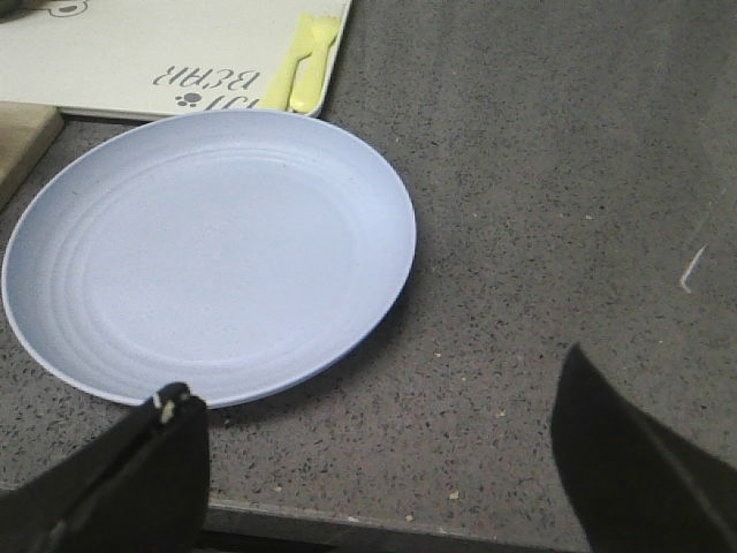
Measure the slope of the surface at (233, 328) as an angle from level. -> 1 degree
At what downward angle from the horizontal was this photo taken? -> 51 degrees
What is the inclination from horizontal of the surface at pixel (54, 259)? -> 39 degrees
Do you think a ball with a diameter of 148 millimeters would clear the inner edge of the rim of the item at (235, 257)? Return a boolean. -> true
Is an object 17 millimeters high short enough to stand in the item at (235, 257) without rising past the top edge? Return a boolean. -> true
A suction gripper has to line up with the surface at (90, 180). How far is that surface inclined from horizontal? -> 53 degrees
